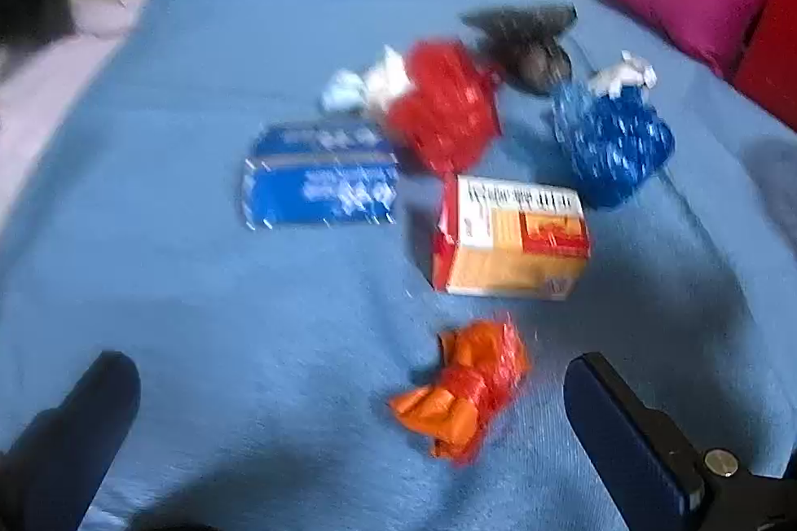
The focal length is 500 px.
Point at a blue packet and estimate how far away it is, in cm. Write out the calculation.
Position in the image: (324, 170)
Edges: (243, 175), (397, 169)
Span in the image = √((397 − 243)² + (175 − 169)²) = 154 px
Physical span ≈ 8.8 cm
Distance from the camera = focal length × physical span ÷ span in the image = 500 × 8.8 ÷ 154 = 28.6 cm
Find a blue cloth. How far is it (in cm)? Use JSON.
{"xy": [270, 346], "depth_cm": 24.6}
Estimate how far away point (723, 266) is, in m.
0.28
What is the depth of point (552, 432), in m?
0.21
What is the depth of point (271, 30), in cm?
50.4
